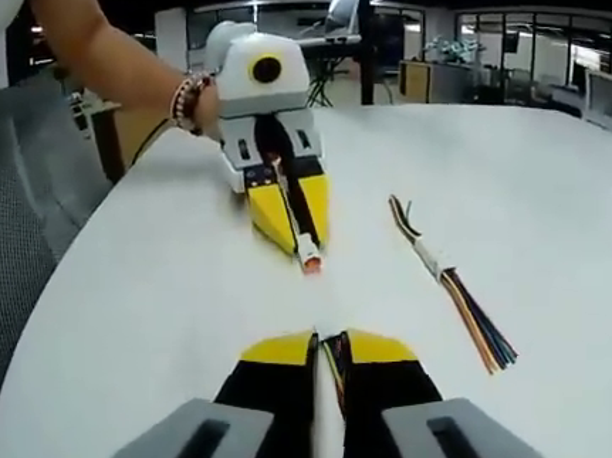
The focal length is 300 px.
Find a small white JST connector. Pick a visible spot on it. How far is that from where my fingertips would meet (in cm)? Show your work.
Where the fingertips would meet: at (349, 323), depth ≈ 12.8 cm
Small white JST connector: at (307, 253), depth ≈ 17.5 cm
Forward = object depth - fingertip depth = 17.5 - 12.8 = 4.7 cm
Right of the fingertips ≈ -2.1 cm
Down from the fingertips ≈ -2.5 cm
Straight-line distance = sqrt(forward^2 + right^2 + down^2) = sqrt(4.7^2 + (-2.1)^2 + (-2.5)^2) = 5.7 cm
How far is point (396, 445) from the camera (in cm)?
4.4
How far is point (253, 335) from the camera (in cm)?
13.2
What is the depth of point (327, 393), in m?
0.106
